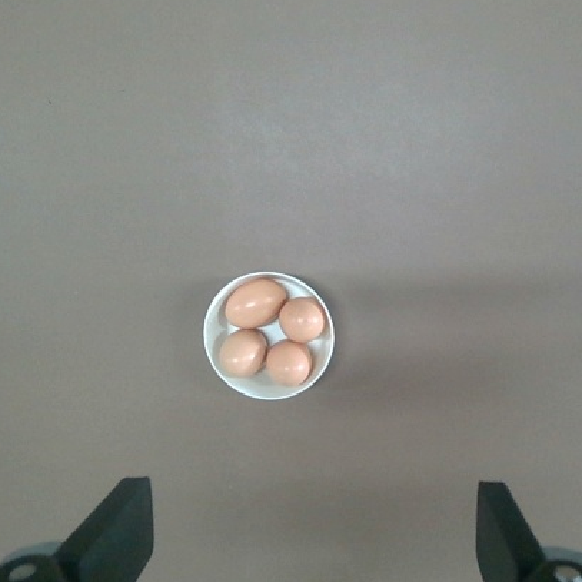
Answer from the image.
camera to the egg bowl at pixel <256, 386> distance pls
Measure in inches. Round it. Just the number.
20
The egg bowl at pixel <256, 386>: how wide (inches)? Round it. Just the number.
5
